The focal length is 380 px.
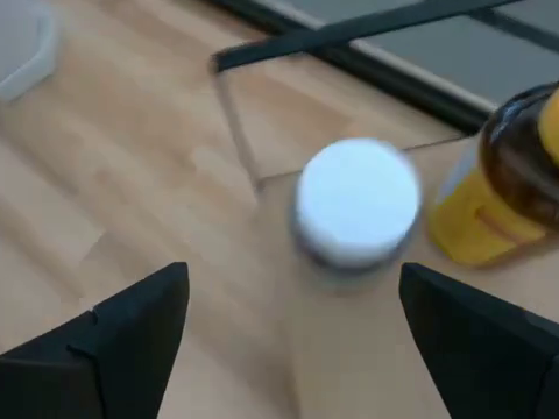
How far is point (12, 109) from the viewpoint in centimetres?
39.3

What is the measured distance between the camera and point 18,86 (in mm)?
387

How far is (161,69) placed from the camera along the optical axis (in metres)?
0.39

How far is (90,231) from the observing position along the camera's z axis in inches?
13.27

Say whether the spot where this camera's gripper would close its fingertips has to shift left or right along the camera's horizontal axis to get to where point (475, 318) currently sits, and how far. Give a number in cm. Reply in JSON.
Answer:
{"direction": "right", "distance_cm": 3.4}

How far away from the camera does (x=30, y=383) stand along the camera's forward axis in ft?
0.14

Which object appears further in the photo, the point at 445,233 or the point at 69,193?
the point at 69,193

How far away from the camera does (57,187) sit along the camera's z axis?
35.6 cm

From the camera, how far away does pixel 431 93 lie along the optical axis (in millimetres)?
339

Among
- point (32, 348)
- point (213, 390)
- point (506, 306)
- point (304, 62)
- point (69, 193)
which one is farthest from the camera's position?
point (304, 62)

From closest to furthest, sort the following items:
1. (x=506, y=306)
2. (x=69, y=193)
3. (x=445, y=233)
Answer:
(x=506, y=306)
(x=445, y=233)
(x=69, y=193)

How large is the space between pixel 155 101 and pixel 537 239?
1.116 ft

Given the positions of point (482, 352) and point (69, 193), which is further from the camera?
point (69, 193)

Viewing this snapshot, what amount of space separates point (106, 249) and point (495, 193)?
30.0 centimetres

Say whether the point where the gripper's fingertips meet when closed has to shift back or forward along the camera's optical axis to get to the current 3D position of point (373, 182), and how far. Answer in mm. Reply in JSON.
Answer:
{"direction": "forward", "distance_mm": 49}

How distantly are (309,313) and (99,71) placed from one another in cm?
34.0

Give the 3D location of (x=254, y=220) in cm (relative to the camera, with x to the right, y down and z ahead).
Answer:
(-2.2, 1.0, 32.7)

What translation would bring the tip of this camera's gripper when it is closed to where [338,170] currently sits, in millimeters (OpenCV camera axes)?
(19, -36, 52)

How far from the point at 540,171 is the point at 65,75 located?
440 millimetres

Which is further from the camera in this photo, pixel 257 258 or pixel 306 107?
pixel 306 107

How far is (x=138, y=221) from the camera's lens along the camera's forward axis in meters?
0.34

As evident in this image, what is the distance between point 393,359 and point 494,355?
0.18 m

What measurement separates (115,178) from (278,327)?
207 mm

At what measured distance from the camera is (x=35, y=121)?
0.39m

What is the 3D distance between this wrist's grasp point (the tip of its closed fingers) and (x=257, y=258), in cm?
20.9

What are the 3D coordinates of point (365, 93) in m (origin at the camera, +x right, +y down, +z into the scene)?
(0.080, -0.109, 0.359)

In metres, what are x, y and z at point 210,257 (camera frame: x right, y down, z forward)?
(-0.059, 0.041, 0.319)
